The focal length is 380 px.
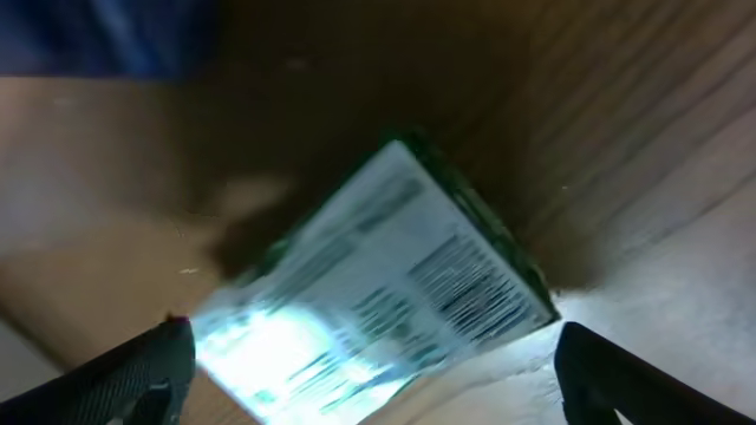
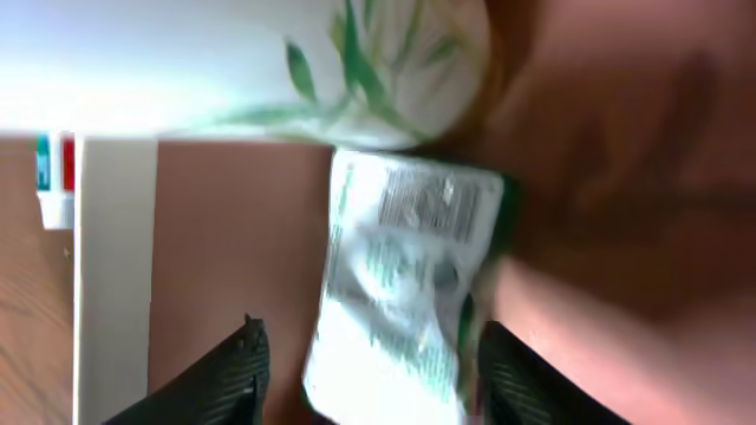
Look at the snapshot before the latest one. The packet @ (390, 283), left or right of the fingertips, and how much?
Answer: Approximately 0.4cm to the right.
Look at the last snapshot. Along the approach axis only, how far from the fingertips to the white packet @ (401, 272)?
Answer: That'd be 2.2cm.
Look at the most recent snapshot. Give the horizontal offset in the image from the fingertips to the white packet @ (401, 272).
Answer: That's 0.8cm to the right.
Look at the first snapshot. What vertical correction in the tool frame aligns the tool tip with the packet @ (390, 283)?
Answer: Roughly 2.1cm up.
